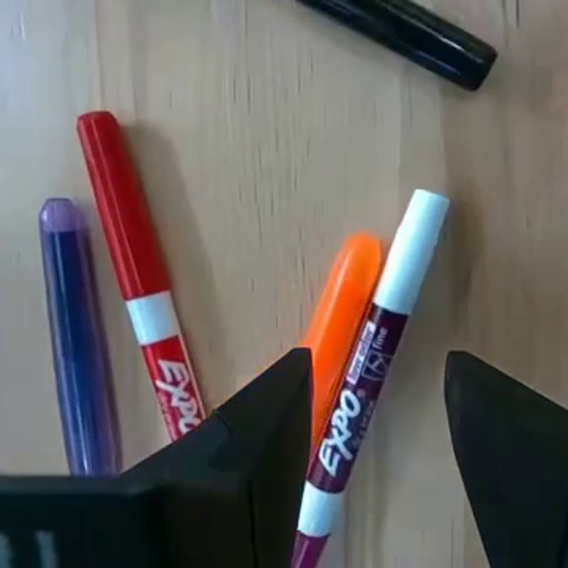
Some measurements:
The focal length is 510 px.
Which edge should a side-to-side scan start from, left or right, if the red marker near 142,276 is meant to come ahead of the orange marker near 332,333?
Left
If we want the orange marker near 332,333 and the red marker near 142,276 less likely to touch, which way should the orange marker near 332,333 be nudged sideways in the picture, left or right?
Right
